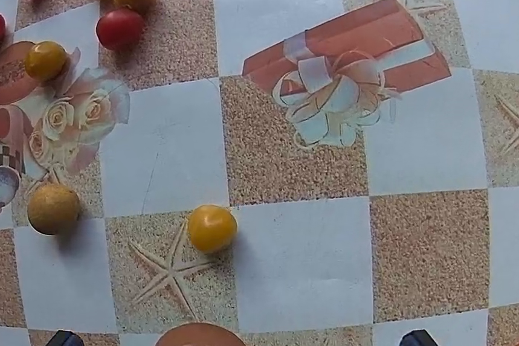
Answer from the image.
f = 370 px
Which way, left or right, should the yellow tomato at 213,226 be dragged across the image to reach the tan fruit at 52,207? left
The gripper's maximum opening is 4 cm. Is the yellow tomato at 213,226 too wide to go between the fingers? no
